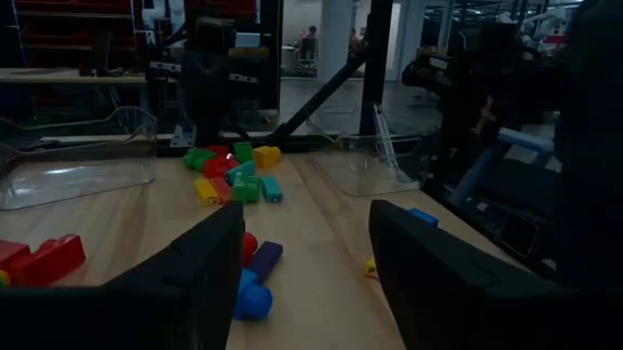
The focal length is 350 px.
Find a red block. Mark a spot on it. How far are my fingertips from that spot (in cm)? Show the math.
Where the fingertips would meet: pixel (312, 220), depth: about 11.0 cm
Red block: pixel (43, 267), depth: about 34.7 cm
Forward = object depth - fingertip depth = 34.7 - 11.0 = 23.7 cm
Right of the fingertips: about -24.7 cm
Down from the fingertips: about 9.0 cm
Straight-line distance = sqrt(forward^2 + right^2 + down^2) = sqrt(23.7^2 + (-24.7)^2 + 9.0^2) = 35.4 cm
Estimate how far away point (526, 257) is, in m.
0.41
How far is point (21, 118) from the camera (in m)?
3.32
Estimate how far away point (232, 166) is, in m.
0.63
